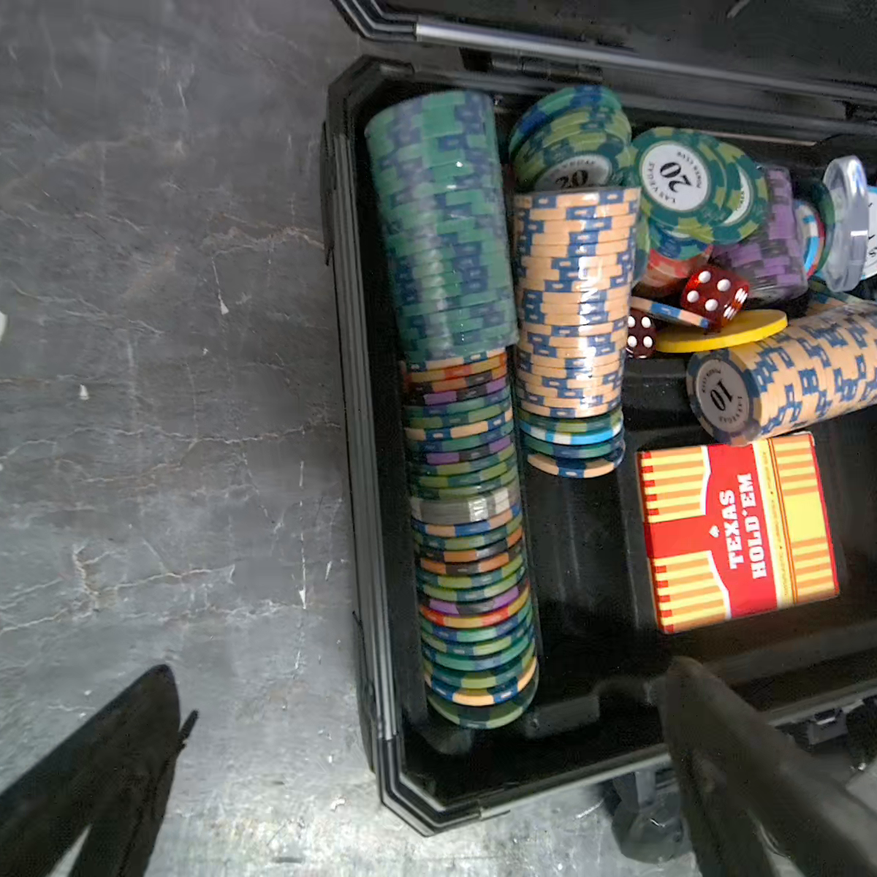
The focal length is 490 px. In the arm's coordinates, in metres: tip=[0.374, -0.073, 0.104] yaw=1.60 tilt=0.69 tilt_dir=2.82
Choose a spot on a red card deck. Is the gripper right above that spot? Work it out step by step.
Red card deck: at (739, 532)
Where the gripper would land: (374, 640)
Offset right in the picture ≈ 0.151 m
Offset up in the picture ≈ 0.026 m
Picture right, in the arm's axes = (cos(yaw), sin(yaw)) = (cos(1.60), sin(1.60)) = (-0.029, 1.000)
Picture up, in the arm's axes = (-sin(yaw), cos(yaw)) = (-1.000, -0.029)
Move = offset right * picture right + offset up * picture up = 0.151 * (-0.029, 1.000) + 0.026 * (-1.000, -0.029) = (-0.030, 0.150) m
New position = tip + move = (0.374, -0.073) + (-0.030, 0.150) = (0.344, 0.077) m
Length of the move = sqrt((-0.030)^2 + 0.150^2) = 0.153 m
Lined up (within 0.02 m)? 0.153 >= 0.02, so no
